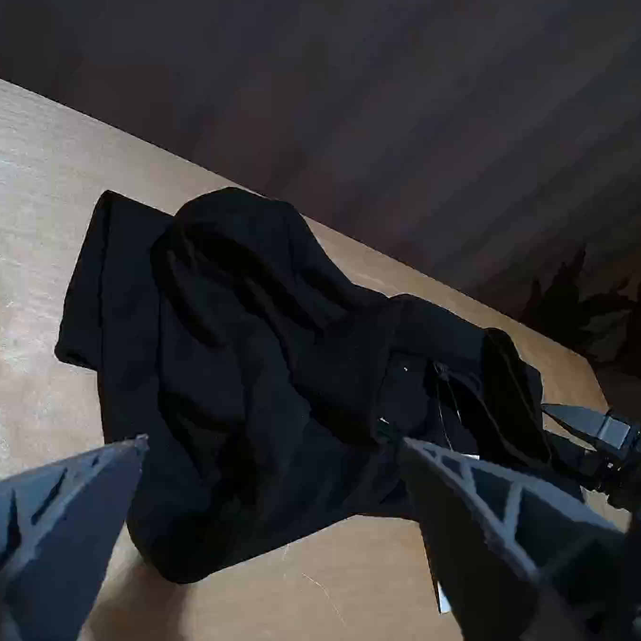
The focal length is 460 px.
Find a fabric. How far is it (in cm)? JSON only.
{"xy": [225, 314], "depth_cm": 27.0}
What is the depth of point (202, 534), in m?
0.202
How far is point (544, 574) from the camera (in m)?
0.066
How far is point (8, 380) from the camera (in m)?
0.196
